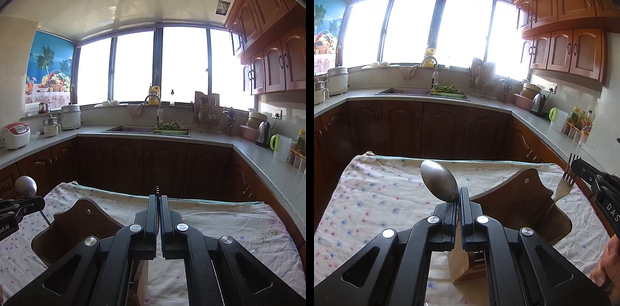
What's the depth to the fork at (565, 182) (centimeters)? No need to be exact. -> 15 centimeters
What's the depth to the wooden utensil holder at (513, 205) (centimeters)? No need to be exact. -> 16 centimeters
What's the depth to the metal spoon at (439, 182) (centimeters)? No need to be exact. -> 9 centimeters
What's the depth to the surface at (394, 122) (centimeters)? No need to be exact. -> 105 centimeters
